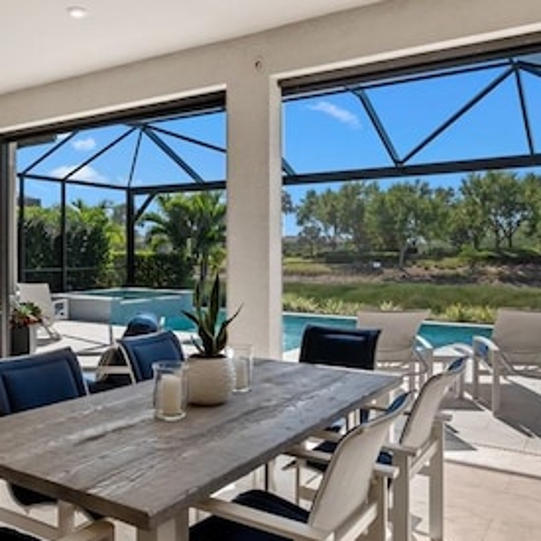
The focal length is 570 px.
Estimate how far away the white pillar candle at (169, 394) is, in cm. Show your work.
Endpoints: (168, 374), (169, 419)
Actual span ≈ 15.3 cm
Span in the image = √((169 − 168)² + (419 − 374)²) = 45 px
Depth = focal length × actual span ÷ span in the image = 570 × 15.3 ÷ 45 = 193.8 cm
